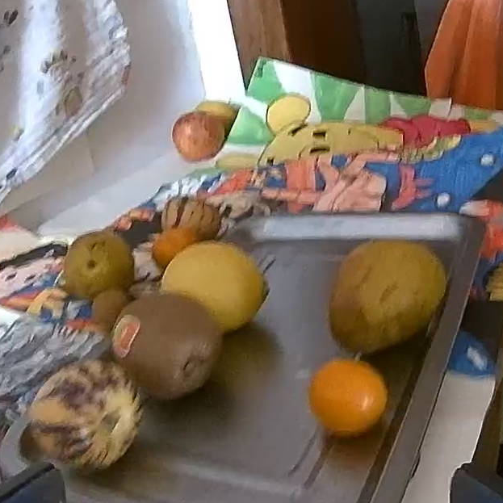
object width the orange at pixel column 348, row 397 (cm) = 3
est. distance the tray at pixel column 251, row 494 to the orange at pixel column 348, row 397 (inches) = 2
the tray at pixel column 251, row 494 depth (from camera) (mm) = 248
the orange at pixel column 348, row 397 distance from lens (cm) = 26
